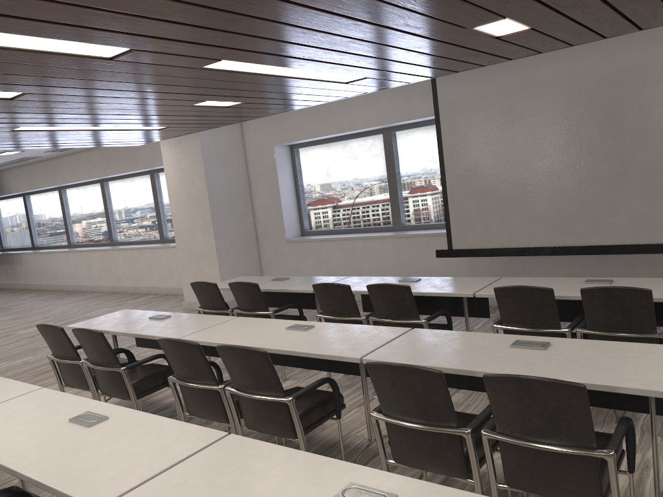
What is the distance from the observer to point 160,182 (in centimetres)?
1097

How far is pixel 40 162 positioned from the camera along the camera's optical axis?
12.7 meters

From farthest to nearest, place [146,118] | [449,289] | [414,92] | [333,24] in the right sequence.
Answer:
[414,92]
[146,118]
[449,289]
[333,24]

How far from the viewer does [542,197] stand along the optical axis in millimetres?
5724

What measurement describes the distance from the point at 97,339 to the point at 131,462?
195 centimetres

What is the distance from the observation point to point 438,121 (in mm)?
6250

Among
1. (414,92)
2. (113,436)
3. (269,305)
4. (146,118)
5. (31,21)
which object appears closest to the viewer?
(31,21)

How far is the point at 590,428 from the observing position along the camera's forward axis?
6.81 feet

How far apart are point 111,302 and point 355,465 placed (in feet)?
31.6

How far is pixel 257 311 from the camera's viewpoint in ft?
17.0

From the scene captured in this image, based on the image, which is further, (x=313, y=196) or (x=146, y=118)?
(x=313, y=196)

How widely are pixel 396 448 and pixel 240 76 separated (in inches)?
96.9

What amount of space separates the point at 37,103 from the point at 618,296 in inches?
150

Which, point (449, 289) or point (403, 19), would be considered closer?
point (403, 19)

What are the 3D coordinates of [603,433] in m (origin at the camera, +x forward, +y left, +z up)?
(2.55, -1.21, -0.82)

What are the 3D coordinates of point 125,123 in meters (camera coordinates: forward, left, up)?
(5.21, 1.86, 1.14)

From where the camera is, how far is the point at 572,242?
18.5ft

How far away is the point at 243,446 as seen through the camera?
216 centimetres

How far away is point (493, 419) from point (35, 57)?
8.66ft

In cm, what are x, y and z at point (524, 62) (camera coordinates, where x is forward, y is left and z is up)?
(561, -189, 182)

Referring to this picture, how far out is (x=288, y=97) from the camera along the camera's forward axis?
15.9 feet

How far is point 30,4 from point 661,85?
4934 mm

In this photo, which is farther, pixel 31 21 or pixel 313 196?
pixel 313 196
